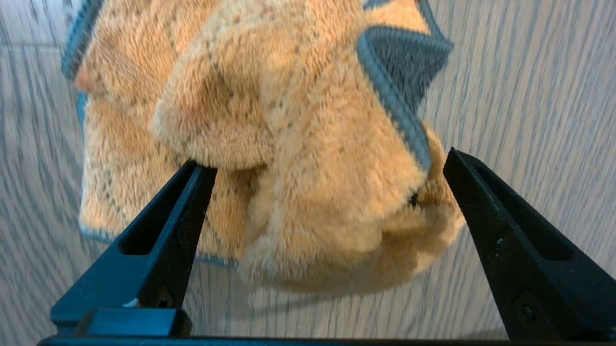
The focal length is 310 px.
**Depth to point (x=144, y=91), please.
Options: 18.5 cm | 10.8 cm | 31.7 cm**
10.8 cm

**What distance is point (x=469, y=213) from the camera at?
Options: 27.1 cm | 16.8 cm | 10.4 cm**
10.4 cm

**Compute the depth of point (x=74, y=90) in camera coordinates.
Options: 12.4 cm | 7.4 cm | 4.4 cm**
12.4 cm

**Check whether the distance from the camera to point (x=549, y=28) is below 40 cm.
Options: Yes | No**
Yes

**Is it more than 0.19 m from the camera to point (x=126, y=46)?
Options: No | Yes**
No

